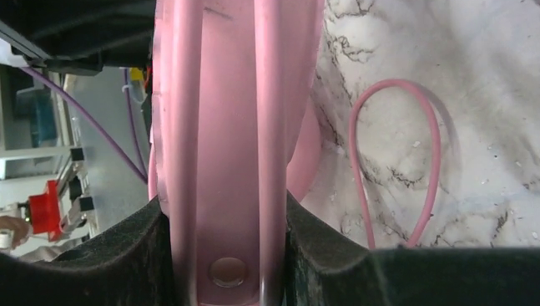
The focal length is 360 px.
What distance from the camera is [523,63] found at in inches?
6.39

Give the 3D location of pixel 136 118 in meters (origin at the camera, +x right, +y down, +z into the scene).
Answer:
(-0.196, -0.051, 0.516)

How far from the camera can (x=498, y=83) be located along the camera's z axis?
170mm

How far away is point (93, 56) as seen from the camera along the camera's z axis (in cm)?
38.6

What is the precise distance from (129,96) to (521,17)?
48.8cm

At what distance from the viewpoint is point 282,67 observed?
0.290ft

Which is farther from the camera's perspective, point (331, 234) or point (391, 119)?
point (391, 119)

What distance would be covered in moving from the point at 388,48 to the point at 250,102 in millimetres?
143

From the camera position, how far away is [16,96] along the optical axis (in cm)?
189.3

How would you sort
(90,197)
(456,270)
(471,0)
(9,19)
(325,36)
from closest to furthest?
1. (456,270)
2. (9,19)
3. (471,0)
4. (325,36)
5. (90,197)

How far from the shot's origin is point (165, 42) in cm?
9.2

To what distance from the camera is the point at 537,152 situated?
16.3cm

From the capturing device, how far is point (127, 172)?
0.57 m

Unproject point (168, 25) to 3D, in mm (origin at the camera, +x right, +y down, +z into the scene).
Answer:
(-27, -33, 91)

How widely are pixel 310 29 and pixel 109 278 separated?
80mm

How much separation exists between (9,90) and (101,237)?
2311mm

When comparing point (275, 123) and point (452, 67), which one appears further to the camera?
point (452, 67)

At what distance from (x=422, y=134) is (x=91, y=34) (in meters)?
0.17

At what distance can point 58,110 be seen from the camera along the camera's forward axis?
198.9 centimetres

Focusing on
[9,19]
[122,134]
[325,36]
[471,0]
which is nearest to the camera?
[9,19]

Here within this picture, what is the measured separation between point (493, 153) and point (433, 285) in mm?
169

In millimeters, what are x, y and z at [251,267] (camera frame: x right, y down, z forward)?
(-5, 31, 99)

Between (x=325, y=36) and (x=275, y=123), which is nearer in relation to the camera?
(x=275, y=123)
